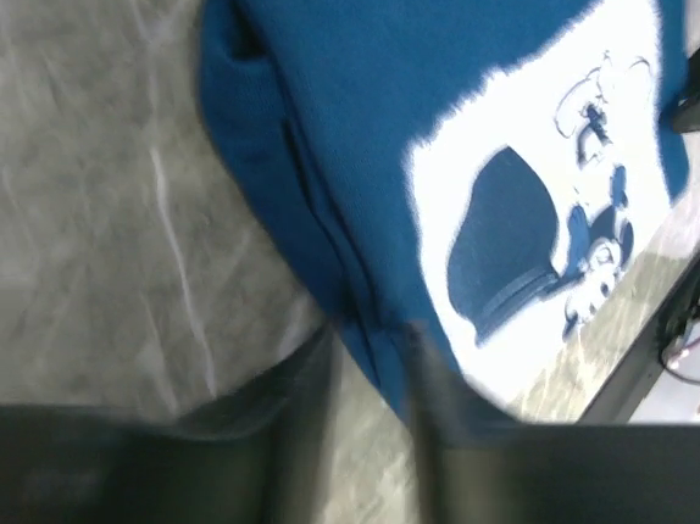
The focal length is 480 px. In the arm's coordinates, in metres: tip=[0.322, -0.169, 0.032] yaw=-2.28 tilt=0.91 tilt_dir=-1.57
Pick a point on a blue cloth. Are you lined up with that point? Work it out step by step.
Blue cloth: at (443, 144)
Spot straight below the gripper: (362, 327)
Offset right in the picture ≈ 0.025 m
Offset up in the picture ≈ 0.056 m
Picture right, in the arm's axes = (cos(yaw), sin(yaw)) = (cos(-2.28), sin(-2.28)) = (-0.651, -0.759)
Picture up, in the arm's axes = (-sin(yaw), cos(yaw)) = (0.759, -0.651)
Move = offset right × picture right + offset up × picture up = 0.025 × (-0.651, -0.759) + 0.056 × (0.759, -0.651) = (0.026, -0.055) m
Goal = tip + move = (0.322, -0.169) + (0.026, -0.055) = (0.348, -0.224) m
Distance to move = √(0.026² + (-0.055)²) = 0.061 m
Lined up (within 0.02 m)? 0.061 ≥ 0.02, so no
